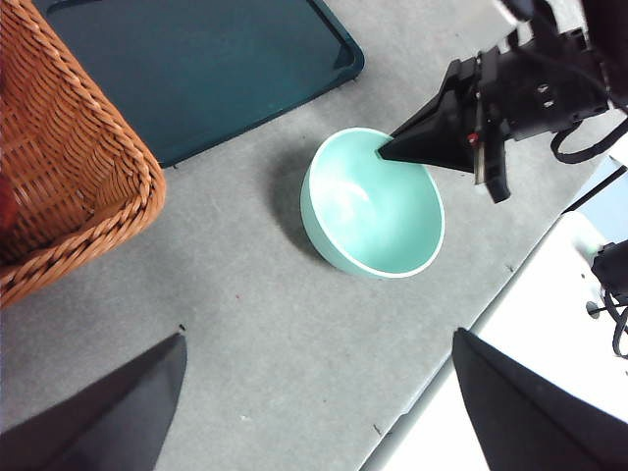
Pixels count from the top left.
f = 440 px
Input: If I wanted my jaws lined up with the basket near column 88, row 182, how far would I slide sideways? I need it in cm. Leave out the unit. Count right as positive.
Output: -15.1
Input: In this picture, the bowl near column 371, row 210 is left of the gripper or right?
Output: right
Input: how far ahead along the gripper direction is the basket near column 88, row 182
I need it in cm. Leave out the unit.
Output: 17.8
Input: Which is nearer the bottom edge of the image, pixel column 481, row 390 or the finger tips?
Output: pixel column 481, row 390
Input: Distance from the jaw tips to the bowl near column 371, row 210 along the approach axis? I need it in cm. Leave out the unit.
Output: 27.9
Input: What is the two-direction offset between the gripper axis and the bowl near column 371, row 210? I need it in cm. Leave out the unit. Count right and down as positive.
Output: [4.4, 4.8]
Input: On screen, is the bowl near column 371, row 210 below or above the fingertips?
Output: above
